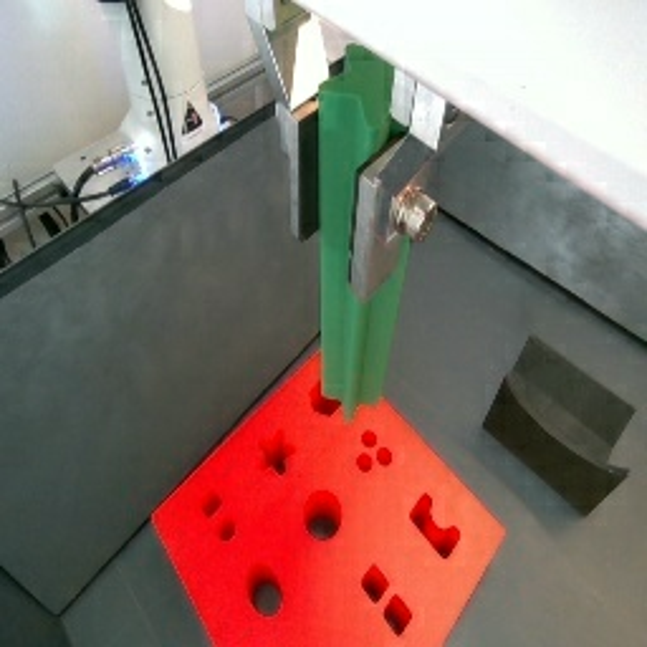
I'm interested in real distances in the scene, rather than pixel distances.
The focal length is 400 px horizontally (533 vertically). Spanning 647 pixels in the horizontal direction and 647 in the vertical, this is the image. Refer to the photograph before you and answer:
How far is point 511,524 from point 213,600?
298mm

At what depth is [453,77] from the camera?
0.250 feet

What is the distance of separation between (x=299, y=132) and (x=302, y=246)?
15.21 inches

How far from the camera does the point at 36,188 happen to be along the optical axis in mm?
733

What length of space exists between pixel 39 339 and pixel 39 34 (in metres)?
0.618

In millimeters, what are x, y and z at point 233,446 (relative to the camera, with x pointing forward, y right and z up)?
(398, -83, -90)

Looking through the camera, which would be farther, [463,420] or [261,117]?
[261,117]

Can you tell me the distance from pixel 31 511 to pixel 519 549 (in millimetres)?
464

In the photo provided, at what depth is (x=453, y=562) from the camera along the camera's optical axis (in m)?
0.340

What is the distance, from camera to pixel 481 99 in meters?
0.074

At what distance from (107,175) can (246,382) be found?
38.3cm

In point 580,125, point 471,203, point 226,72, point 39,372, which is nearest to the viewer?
point 580,125

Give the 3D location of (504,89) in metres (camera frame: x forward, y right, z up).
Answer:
(0.070, 0.034, 0.032)

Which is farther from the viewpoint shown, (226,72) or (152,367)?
(226,72)

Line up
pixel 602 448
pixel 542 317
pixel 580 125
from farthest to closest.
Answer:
pixel 542 317 → pixel 602 448 → pixel 580 125

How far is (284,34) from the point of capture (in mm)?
116

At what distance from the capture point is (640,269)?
516mm

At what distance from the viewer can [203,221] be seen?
446 millimetres

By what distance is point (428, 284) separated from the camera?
0.576m

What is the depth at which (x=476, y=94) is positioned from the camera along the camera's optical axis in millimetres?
74

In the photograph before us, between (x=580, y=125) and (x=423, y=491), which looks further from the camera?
(x=423, y=491)

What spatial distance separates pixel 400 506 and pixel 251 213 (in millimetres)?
297

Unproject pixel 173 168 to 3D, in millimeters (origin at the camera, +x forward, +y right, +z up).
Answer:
(459, -166, 138)
